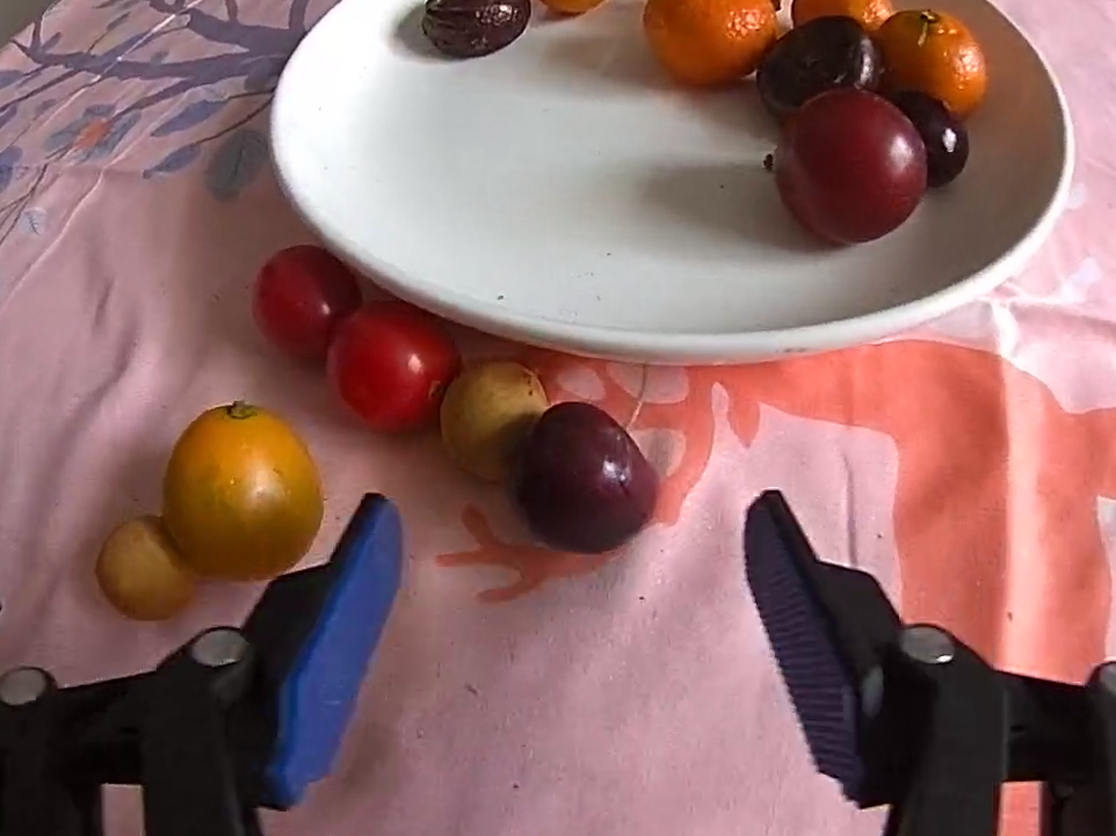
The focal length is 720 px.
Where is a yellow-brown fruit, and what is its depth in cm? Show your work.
Position in the image: (492, 414)
Endpoints: (459, 465), (518, 363)
Size in pixels = sqrt((518 - 459)^2 + (465 - 363)^2) = 118 px
Real size: about 2.5 cm
Distance = focal length * real size / size in pixels = 720 * 2.5 / 118 = 15.3 cm
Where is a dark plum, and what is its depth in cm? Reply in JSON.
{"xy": [584, 480], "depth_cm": 13.2}
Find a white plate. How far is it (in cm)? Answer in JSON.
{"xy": [466, 173], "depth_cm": 21.4}
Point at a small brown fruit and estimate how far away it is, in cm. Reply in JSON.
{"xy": [143, 568], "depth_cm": 12.6}
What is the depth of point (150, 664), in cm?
12.9
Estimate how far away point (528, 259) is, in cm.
18.8
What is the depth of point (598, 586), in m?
0.140
